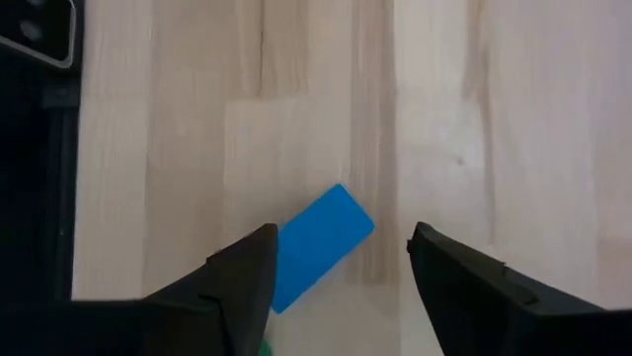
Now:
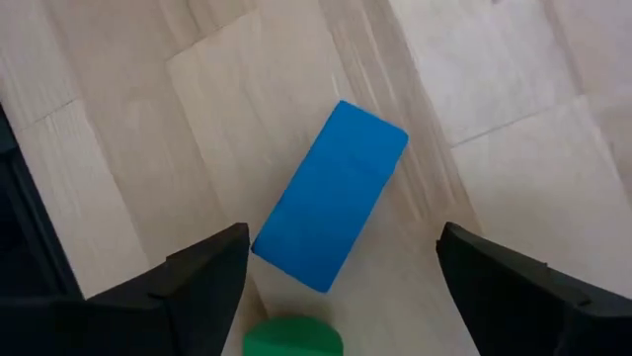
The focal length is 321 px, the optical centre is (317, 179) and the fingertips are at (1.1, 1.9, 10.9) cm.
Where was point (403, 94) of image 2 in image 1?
[382, 196]
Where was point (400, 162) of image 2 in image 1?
[362, 243]
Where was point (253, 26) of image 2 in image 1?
[300, 105]
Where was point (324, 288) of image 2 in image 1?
[279, 310]
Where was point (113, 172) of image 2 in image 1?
[147, 157]
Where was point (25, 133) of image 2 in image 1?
[90, 99]
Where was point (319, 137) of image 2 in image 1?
[314, 204]
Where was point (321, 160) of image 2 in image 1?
[310, 221]
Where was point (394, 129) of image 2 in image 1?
[366, 218]
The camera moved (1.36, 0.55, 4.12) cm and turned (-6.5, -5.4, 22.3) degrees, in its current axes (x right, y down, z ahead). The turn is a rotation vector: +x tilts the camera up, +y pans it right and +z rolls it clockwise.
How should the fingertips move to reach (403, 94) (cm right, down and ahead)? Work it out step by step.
In image 1: (382, 196)
Lens distortion: small
With the camera's turn undone = (382, 196) rotated by (6.5, 5.4, -22.3) degrees = (408, 128)
Parallax in y = 128 - 94 = 34 px
Pixels from centre = 128 - 179 = -51 px
Depth = (focal length * move down - pixels from centre * move ahead) / parallax = (321 * 0.55 - (-51) * 4.12) / 34 = (176.55 - (-210.12)) / 34 = 386.67 / 34 = 11.4 cm
Right of the camera = (x - centre x) * depth / focal length = (403 - 317) * 11.4 / 321 = 3.1 cm
Down from the camera = (y - centre y) * depth / focal length = (94 - 179) * 11.4 / 321 = -3.0 cm
Offset = (right, down, depth) - fingertips = (3.1, -3.0, 11.4) - (1.1, 1.9, 10.9) = (2.0, -4.9, 0.5) cm
Would the fingertips close on that exact spot? no
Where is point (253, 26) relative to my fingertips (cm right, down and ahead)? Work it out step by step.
In image 1: (300, 105)
Lens distortion: small
With the camera's turn undone = (300, 105) rotated by (6.5, 5.4, -22.3) degrees = (295, 73)
Parallax in y = 73 - 26 = 47 px
Pixels from centre = 73 - 179 = -106 px
Depth = (focal length * move down - pixels from centre * move ahead) / parallax = (321 * 0.55 - (-106) * 4.12) / 47 = (176.55 - (-436.72)) / 47 = 613.27 / 47 = 13.0 cm
Right of the camera = (x - centre x) * depth / focal length = (253 - 317) * 13.0 / 321 = -2.6 cm
Down from the camera = (y - centre y) * depth / focal length = (26 - 179) * 13.0 / 321 = -6.2 cm
Offset = (right, down, depth) - fingertips = (-2.6, -6.2, 13.0) - (1.1, 1.9, 10.9) = (-3.7, -8.1, 2.1) cm
Would the fingertips close on that exact spot? no
